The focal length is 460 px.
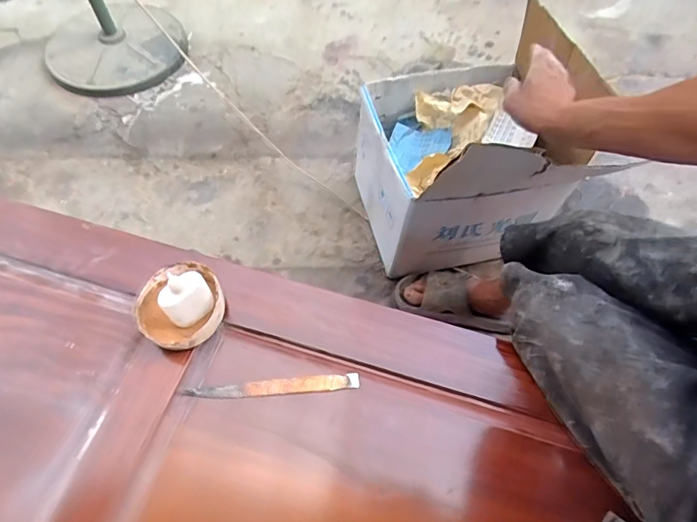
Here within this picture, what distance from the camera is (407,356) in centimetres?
53.2

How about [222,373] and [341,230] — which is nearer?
[222,373]

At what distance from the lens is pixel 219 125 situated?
1.427m

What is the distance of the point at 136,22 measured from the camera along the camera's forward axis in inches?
63.57

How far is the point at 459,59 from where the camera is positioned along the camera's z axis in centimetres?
171.2

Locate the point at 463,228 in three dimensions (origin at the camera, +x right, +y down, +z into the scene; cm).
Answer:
(23.6, -6.6, 94.4)

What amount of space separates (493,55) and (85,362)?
1668 millimetres

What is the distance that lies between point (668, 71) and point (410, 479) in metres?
1.636

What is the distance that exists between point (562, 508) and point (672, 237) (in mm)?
311

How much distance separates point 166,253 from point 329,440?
31.6 cm

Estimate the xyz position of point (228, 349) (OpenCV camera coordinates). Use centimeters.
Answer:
(-14.2, 10.5, 54.7)

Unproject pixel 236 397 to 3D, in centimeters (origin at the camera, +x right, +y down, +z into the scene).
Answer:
(-12.3, 15.0, 50.7)

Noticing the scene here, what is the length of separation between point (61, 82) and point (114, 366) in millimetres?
1407

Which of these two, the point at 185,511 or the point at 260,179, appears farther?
the point at 260,179

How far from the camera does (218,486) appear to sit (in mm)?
464

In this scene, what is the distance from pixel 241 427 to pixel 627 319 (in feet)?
1.373

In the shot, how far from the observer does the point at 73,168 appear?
4.174 feet

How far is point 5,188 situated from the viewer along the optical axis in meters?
1.246

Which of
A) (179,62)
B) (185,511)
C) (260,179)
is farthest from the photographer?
(179,62)

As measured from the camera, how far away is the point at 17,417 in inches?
19.18

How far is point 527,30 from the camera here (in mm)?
990

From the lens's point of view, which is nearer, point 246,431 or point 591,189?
point 246,431

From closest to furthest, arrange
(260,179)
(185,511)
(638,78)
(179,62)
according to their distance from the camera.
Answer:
(185,511), (260,179), (638,78), (179,62)
